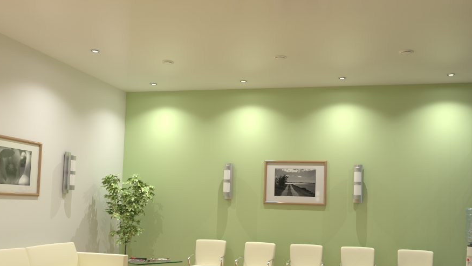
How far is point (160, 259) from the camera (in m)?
6.970
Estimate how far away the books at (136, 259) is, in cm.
687.8
